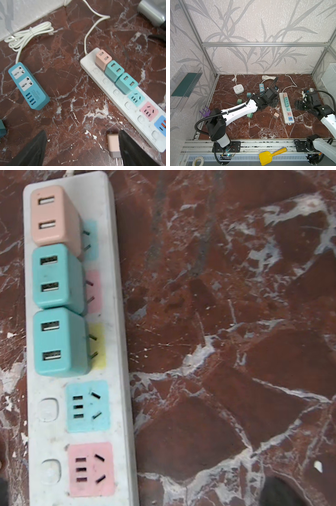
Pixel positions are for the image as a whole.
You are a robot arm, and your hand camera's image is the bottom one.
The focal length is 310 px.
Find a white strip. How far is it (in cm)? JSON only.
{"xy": [116, 400], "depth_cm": 23.3}
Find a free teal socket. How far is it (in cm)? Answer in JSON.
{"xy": [86, 407], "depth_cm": 23.6}
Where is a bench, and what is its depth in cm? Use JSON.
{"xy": [273, 332], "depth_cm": 25.3}
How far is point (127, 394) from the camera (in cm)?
24.5
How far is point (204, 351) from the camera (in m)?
0.259
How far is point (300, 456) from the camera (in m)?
0.234
